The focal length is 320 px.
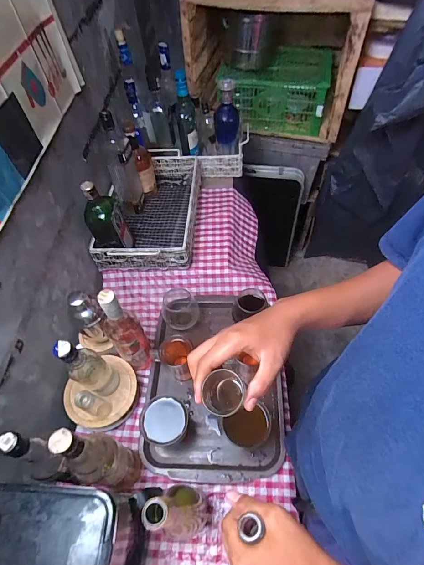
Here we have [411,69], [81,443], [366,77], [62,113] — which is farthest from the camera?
[366,77]

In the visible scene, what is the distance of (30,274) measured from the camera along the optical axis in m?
0.606

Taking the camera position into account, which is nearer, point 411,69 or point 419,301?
point 419,301

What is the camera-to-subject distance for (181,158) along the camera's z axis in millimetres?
1045

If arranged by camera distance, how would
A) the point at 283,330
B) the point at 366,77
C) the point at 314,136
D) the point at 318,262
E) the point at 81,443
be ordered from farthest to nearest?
the point at 318,262, the point at 314,136, the point at 366,77, the point at 81,443, the point at 283,330

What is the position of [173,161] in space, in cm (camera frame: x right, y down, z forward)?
(-12.1, -39.0, 105.5)

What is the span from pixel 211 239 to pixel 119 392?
0.482 metres

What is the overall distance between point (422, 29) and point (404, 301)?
1041 mm

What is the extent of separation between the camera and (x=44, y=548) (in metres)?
0.371

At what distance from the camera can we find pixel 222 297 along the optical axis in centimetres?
84.8

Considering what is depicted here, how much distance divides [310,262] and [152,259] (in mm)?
1228

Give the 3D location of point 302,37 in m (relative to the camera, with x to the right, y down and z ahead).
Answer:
(0.332, -0.893, 1.201)

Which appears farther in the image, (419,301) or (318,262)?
(318,262)

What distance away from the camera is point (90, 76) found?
89.5 cm

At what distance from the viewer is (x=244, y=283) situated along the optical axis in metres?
0.853

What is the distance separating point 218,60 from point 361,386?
1.377 meters

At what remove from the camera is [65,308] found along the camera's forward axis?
706 mm

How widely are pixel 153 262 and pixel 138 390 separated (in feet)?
1.074

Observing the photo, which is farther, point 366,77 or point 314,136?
point 314,136

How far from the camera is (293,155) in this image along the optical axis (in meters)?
1.317

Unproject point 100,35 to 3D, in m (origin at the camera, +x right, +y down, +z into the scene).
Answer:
(-0.305, -0.676, 0.921)

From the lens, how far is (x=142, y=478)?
62.1 centimetres

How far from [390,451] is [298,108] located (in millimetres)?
1296
